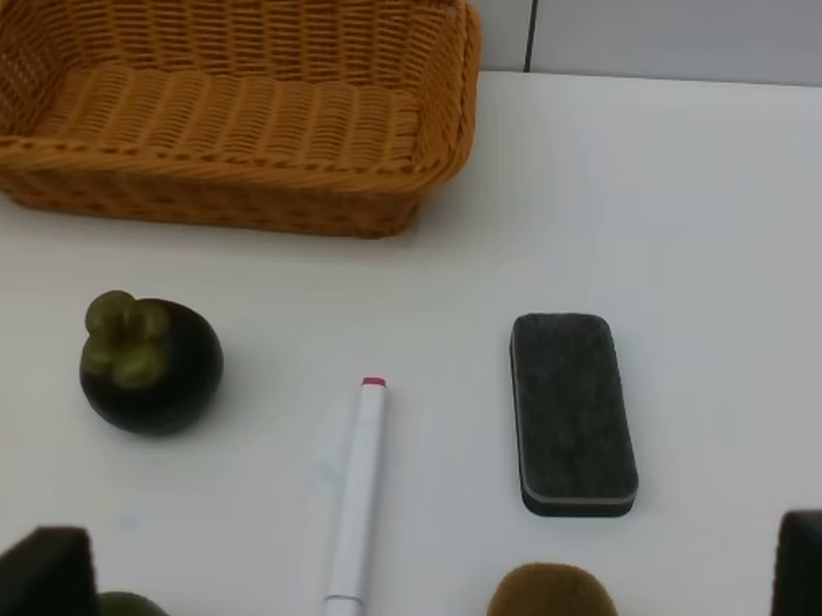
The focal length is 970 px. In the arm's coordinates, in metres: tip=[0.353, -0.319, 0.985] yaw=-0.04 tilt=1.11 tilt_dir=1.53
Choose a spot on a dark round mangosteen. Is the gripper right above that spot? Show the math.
Dark round mangosteen: at (149, 365)
Where the gripper would land: below the picture
Gap right in the picture ~ -0.114 m
Gap up in the picture ~ 0.205 m
Picture right, in the arm's axes = (cos(yaw), sin(yaw)) = (cos(-0.04), sin(-0.04)) = (0.999, -0.040)
Picture up, in the arm's axes = (-sin(yaw), cos(yaw)) = (0.040, 0.999)
Move = gap right * picture right + gap up * picture up = -0.114 * (0.999, -0.040) + 0.205 * (0.040, 0.999) = (-0.106, 0.209) m
Target = tip + move = (0.353, -0.319) + (-0.106, 0.209) = (0.247, -0.110) m
Length of the move = sqrt((-0.106)**2 + 0.209**2) = 0.234 m
Lined up (within 0.02 m)? 0.234 >= 0.02, so no
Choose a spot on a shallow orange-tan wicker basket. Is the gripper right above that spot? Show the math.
Shallow orange-tan wicker basket: at (196, 201)
Where the gripper would land: below the picture
Gap right in the picture ~ -0.118 m
Gap up in the picture ~ 0.339 m
Picture right, in the arm's axes = (cos(yaw), sin(yaw)) = (cos(-0.04), sin(-0.04)) = (0.999, -0.040)
Picture up, in the arm's axes = (-sin(yaw), cos(yaw)) = (0.040, 0.999)
Move = gap right * picture right + gap up * picture up = -0.118 * (0.999, -0.040) + 0.339 * (0.040, 0.999) = (-0.104, 0.343) m
Target = tip + move = (0.353, -0.319) + (-0.104, 0.343) = (0.249, 0.024) m
Length of the move = sqrt((-0.104)**2 + 0.343**2) = 0.358 m
Lined up (within 0.02 m)? 0.358 >= 0.02, so no
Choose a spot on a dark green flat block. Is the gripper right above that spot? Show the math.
Dark green flat block: at (571, 414)
Where the gripper would land: below the picture
Gap right in the picture ~ 0.070 m
Gap up in the picture ~ 0.206 m
Picture right, in the arm's axes = (cos(yaw), sin(yaw)) = (cos(-0.04), sin(-0.04)) = (0.999, -0.040)
Picture up, in the arm's axes = (-sin(yaw), cos(yaw)) = (0.040, 0.999)
Move = gap right * picture right + gap up * picture up = 0.070 * (0.999, -0.040) + 0.206 * (0.040, 0.999) = (0.078, 0.203) m
Target = tip + move = (0.353, -0.319) + (0.078, 0.203) = (0.431, -0.116) m
Length of the move = sqrt(0.078**2 + 0.203**2) = 0.217 m
Lined up (within 0.02 m)? 0.217 >= 0.02, so no
